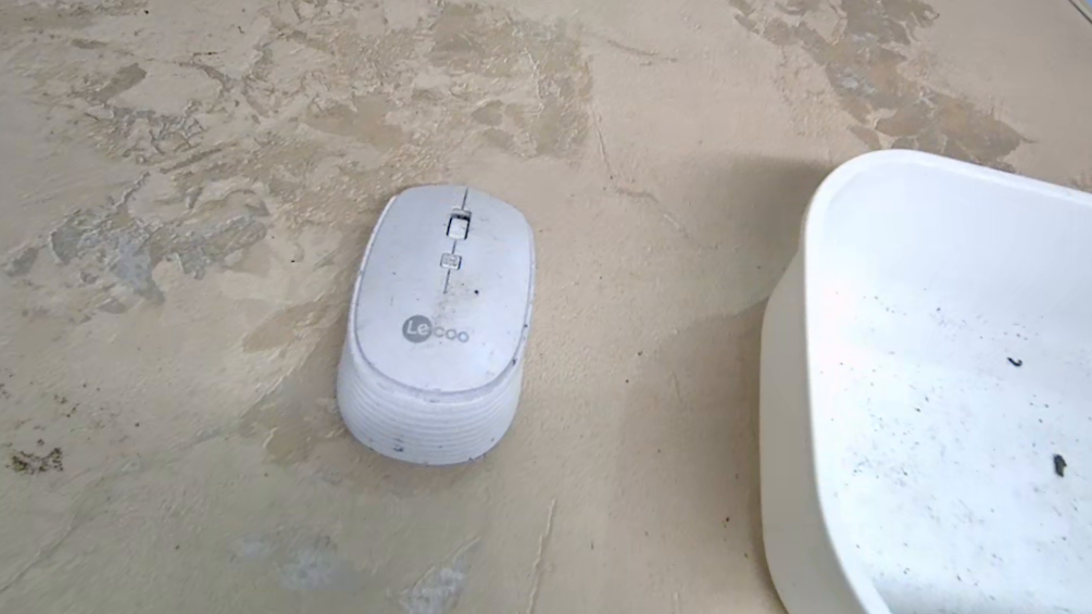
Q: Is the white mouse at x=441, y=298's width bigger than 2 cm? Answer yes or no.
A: yes
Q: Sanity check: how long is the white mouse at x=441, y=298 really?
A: 9.4 cm
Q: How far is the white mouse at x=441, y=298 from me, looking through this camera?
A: 22.8 cm
